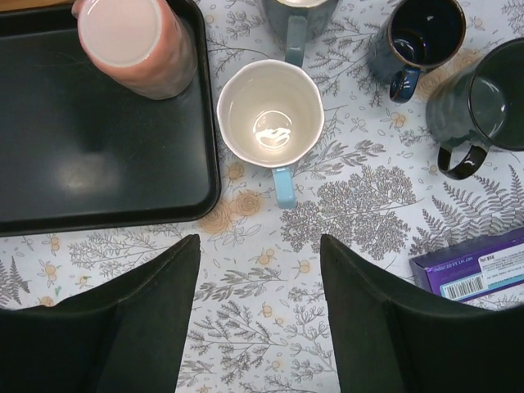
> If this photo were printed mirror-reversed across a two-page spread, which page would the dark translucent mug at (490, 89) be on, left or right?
left
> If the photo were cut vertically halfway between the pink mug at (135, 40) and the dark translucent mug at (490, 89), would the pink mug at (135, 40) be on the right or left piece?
left
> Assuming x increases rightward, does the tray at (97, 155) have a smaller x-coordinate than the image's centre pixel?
yes
